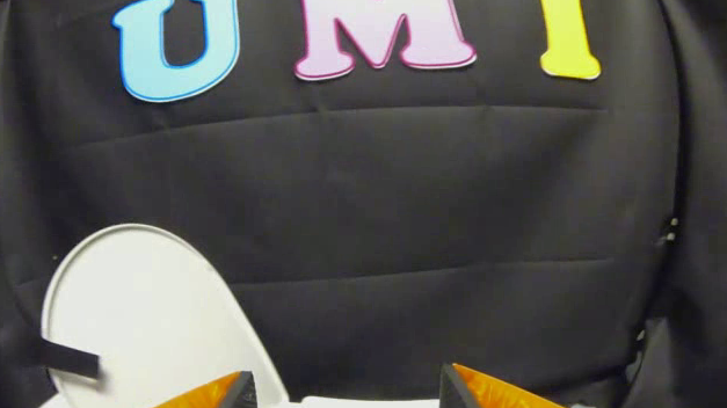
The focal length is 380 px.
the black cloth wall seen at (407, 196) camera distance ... 77.0 centimeters.
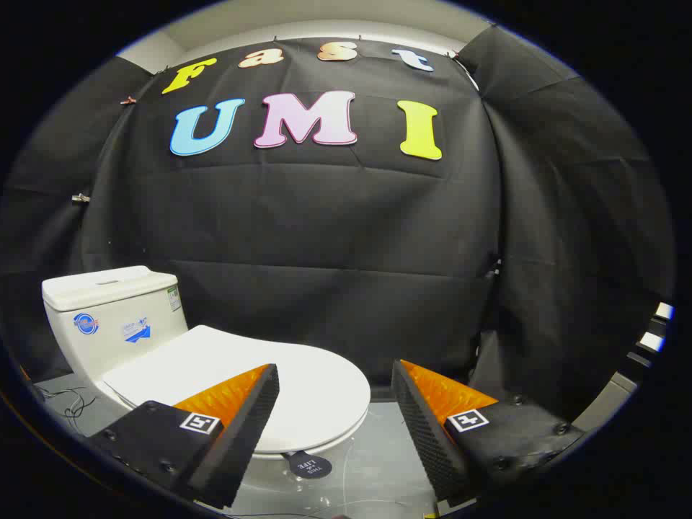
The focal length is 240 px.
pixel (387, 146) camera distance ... 75.1 centimeters.
